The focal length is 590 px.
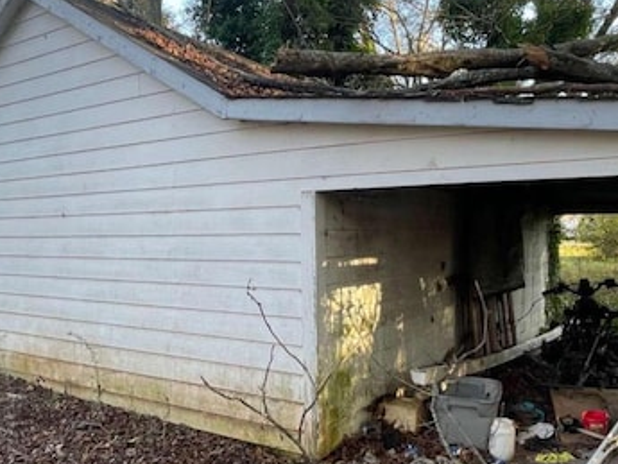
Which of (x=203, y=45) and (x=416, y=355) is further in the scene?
(x=203, y=45)

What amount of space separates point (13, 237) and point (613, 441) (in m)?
6.22

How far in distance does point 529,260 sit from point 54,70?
6.99 m

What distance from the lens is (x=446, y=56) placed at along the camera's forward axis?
4.56m

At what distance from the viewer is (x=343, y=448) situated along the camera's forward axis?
14.7 ft

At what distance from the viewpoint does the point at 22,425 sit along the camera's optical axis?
5388 mm

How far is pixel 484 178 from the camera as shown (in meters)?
3.45

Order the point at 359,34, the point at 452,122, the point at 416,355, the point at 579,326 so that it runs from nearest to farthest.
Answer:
1. the point at 452,122
2. the point at 416,355
3. the point at 579,326
4. the point at 359,34

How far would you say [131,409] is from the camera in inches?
218

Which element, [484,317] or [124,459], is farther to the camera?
[484,317]

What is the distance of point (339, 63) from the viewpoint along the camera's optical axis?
4644mm

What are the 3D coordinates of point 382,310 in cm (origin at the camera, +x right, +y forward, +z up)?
(65, 511, -69)

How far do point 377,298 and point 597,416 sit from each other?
1945 mm

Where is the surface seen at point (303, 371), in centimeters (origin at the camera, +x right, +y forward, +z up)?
(-3, 432, -102)

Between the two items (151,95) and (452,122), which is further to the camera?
(151,95)

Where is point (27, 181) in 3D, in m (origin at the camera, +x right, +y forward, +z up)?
(-3.02, 6.59, 0.54)

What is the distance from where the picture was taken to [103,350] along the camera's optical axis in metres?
5.77

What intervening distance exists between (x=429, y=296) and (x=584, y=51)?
2.94m

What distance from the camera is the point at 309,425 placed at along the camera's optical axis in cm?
431

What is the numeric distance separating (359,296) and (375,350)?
56cm

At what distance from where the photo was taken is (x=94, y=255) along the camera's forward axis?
19.3 feet

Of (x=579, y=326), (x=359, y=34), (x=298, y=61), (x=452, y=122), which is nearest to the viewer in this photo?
(x=452, y=122)

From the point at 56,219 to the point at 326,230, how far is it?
3.32m
